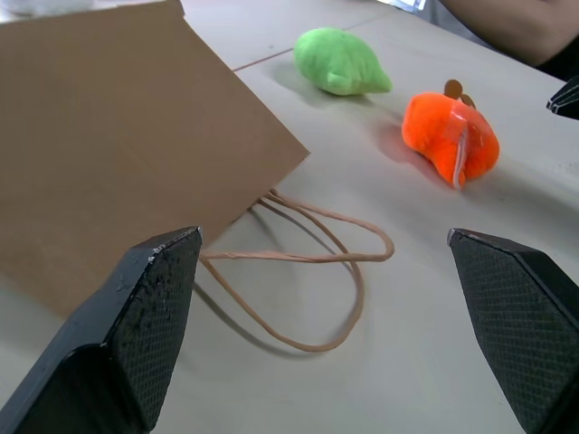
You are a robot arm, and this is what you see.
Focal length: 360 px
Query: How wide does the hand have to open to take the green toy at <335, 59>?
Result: approximately 8.2 cm
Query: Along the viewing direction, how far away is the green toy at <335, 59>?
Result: approximately 34.0 cm
